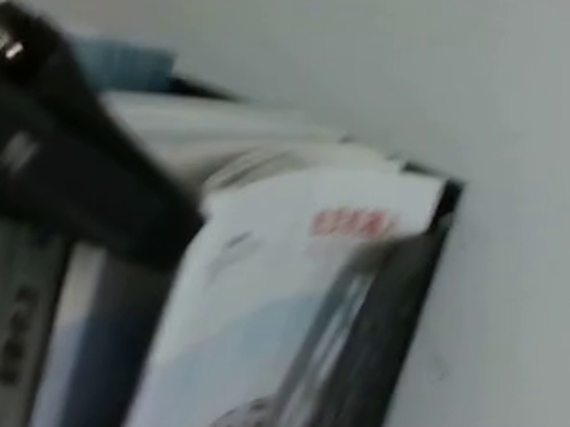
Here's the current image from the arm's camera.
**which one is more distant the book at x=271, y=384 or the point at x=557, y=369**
point at x=557, y=369

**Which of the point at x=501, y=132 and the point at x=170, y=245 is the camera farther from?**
point at x=501, y=132

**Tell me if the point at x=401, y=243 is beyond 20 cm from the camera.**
yes

